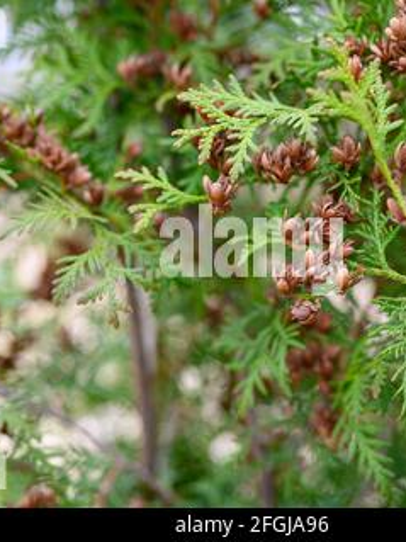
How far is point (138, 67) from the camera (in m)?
0.529
